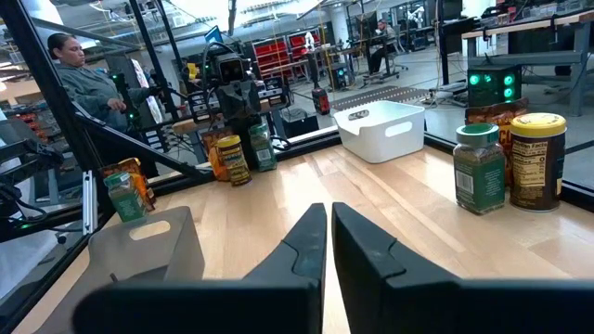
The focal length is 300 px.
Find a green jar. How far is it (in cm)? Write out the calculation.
Position in the image: (263, 148)
Edges: (256, 125), (268, 169)
Size in pixels = √((268 − 256)² + (169 − 125)²) = 46 px
Real size ≈ 10.3 cm
Distance = focal length × real size / size in pixels = 300 × 10.3 / 46 = 67.2 cm
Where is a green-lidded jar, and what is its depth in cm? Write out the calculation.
Position in the image: (479, 157)
Edges: (477, 123), (483, 213)
Size in pixels = √((483 − 477)² + (213 − 123)²) = 90 px
Real size ≈ 11.3 cm
Distance = focal length × real size / size in pixels = 300 × 11.3 / 90 = 37.7 cm
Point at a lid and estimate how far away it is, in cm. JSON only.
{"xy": [541, 124], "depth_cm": 32.4}
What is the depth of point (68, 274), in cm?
49.9
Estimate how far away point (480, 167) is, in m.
0.353
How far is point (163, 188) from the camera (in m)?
0.737
